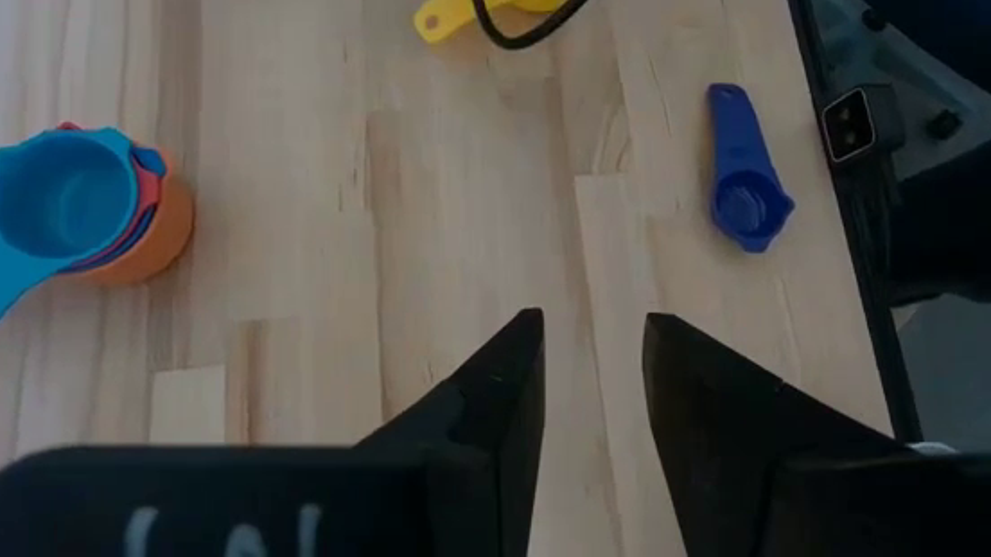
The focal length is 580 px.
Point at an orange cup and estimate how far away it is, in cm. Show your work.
Position in the image: (157, 250)
Edges: (113, 284), (183, 182)
Span in pixels = sqrt((183 - 113)^2 + (284 - 182)^2) = 124 px
Actual span ≈ 7.1 cm
Distance from the camera = focal length * actual span / span in pixels = 580 * 7.1 / 124 = 33.2 cm
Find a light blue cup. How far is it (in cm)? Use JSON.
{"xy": [61, 196], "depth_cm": 32.7}
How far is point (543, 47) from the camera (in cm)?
43.6
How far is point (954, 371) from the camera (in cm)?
131.0
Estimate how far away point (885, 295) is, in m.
0.420
